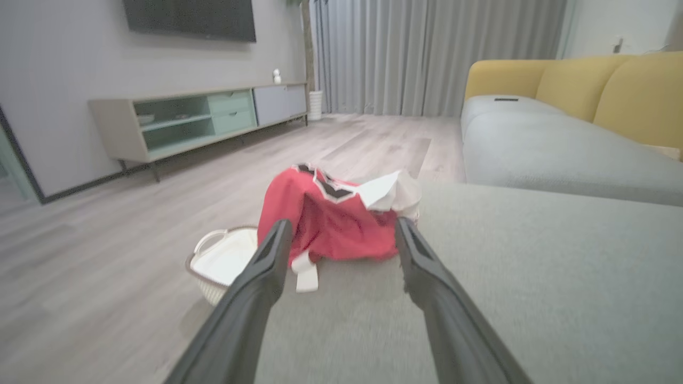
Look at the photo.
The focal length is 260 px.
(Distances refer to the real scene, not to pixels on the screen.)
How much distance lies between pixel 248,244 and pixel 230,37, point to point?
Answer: Approximately 2261 millimetres.
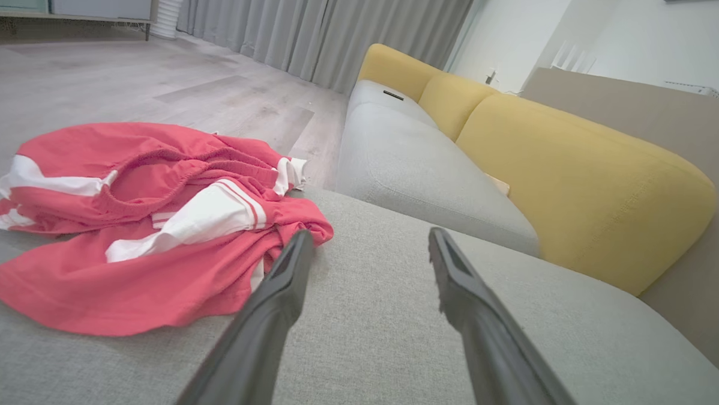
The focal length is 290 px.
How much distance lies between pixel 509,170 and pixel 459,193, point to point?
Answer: Approximately 488 millimetres.
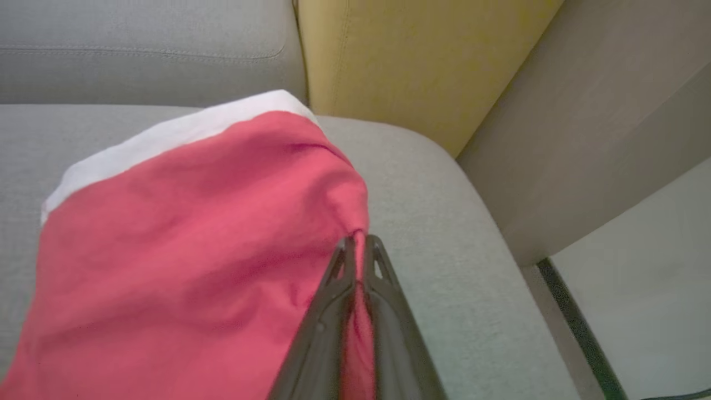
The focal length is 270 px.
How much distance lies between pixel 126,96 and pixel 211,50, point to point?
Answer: Approximately 133 millimetres.
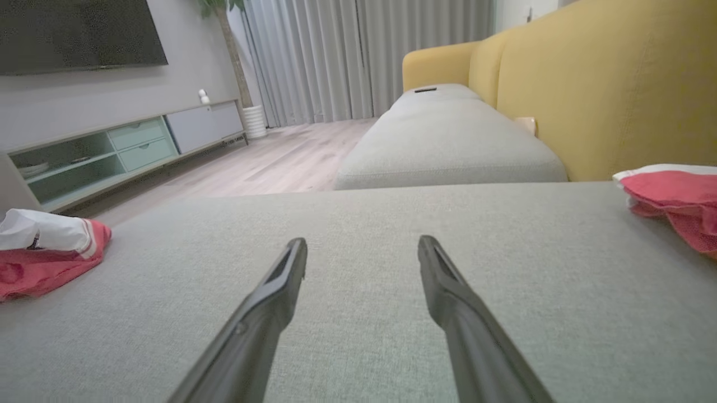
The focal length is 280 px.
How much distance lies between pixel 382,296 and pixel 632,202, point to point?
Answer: Approximately 318 millimetres.
